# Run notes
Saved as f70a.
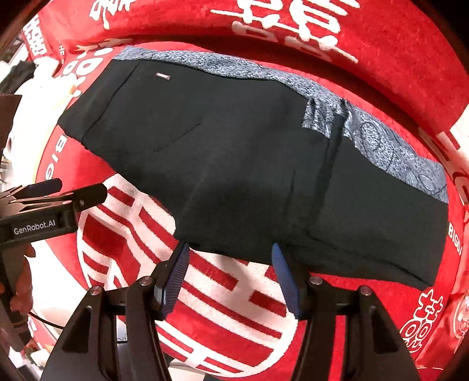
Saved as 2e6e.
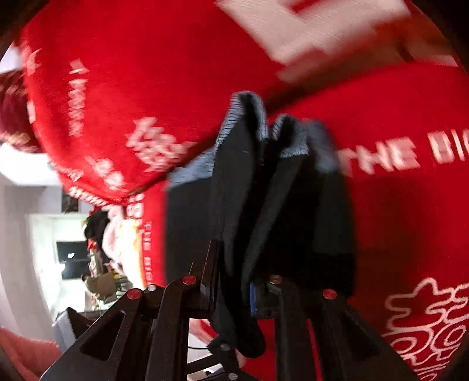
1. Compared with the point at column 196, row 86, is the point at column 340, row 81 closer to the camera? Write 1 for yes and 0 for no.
1
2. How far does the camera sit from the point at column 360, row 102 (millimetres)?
135
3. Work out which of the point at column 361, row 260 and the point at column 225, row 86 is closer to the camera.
point at column 361, row 260
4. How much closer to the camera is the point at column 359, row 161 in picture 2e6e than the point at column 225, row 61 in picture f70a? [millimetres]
33
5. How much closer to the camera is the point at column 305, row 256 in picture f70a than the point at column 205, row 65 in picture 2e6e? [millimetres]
28
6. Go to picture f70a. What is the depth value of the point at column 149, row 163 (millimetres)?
174
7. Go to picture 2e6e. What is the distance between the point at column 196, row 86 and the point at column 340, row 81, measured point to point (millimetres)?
177
